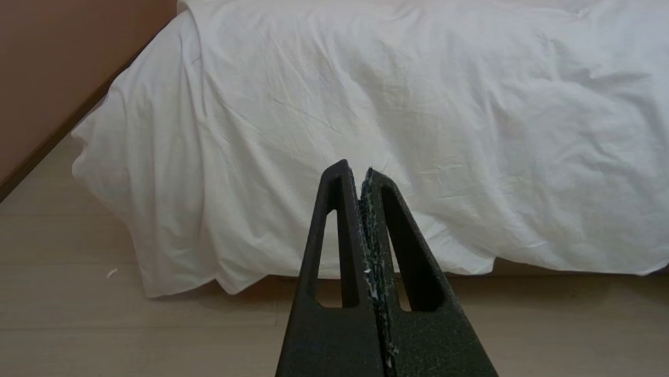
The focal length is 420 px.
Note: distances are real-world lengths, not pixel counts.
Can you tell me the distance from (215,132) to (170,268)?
0.34 meters

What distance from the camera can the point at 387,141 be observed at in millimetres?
696

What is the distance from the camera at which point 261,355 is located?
33.66 inches

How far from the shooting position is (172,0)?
9.061 feet

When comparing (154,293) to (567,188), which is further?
(154,293)

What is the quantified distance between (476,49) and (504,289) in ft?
1.94

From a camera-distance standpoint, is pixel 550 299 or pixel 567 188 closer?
pixel 567 188

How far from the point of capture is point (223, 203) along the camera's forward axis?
0.72m

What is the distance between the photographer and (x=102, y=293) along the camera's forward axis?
980 mm

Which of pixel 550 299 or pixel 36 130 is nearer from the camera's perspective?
pixel 550 299

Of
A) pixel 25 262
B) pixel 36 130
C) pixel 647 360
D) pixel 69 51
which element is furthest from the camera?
pixel 69 51

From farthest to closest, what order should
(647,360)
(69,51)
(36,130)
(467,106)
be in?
(69,51), (36,130), (647,360), (467,106)

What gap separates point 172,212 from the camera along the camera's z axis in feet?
2.49

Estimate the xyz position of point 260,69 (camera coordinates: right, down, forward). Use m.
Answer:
(-0.119, -0.191, 0.682)

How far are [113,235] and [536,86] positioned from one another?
1.08 m

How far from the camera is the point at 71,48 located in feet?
5.45

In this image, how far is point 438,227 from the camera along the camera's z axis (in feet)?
2.42

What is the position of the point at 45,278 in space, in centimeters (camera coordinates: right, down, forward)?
(-70.8, 22.0, 101.7)

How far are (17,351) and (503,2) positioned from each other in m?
1.16

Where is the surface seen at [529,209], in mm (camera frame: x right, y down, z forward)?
(331, 36, 716)

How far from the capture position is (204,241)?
80.1 centimetres

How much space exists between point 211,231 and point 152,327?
340 millimetres

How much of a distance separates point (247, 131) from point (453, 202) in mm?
361
